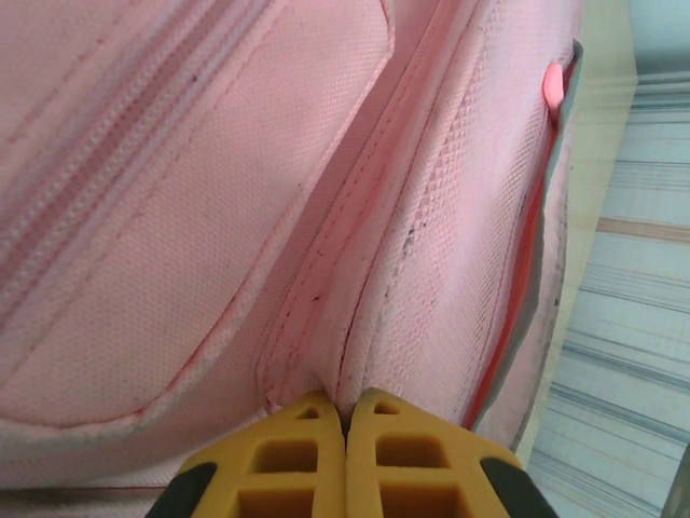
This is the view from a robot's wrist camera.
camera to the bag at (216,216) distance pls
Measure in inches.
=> 3.2 inches.
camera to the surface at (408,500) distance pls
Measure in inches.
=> 2.4 inches.
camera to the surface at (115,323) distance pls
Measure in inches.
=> 2.9 inches.
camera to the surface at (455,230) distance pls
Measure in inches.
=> 4.2 inches.
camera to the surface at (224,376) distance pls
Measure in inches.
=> 3.8 inches.
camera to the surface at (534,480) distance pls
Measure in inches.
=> 27.5 inches.
